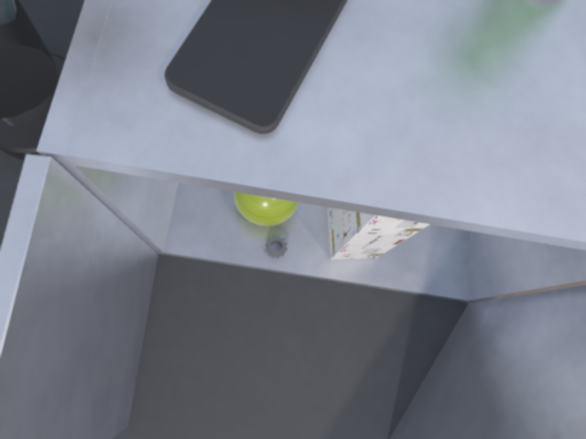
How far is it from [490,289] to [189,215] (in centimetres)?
36.9

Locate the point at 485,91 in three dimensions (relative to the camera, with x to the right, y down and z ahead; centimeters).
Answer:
(12.6, -8.4, 29.6)

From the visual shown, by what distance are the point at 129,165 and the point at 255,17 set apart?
12.2 centimetres

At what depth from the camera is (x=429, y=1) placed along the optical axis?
0.310 metres

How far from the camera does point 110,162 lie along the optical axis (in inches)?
10.25

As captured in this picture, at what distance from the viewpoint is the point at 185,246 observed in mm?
556

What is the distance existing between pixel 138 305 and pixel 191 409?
14.0 centimetres

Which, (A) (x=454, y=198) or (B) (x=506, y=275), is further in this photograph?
(B) (x=506, y=275)

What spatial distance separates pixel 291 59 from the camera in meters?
0.279

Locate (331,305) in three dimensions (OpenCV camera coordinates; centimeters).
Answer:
(4.9, 10.8, 57.0)

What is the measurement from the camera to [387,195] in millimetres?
271

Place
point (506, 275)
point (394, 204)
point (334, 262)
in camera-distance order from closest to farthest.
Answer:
point (394, 204) → point (506, 275) → point (334, 262)

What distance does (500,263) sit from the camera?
507 millimetres

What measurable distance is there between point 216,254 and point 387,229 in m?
0.233

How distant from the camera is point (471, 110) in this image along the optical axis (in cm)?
29.1

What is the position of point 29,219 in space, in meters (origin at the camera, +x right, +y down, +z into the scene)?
(-0.145, 0.000, 0.248)

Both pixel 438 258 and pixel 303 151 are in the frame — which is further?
pixel 438 258

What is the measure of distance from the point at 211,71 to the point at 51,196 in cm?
12.0

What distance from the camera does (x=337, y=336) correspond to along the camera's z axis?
56.1cm

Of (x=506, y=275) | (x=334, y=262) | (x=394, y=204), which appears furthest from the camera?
(x=334, y=262)

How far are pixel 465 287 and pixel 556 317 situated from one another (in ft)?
0.616

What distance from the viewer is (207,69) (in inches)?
10.72

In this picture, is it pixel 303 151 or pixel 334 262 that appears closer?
pixel 303 151
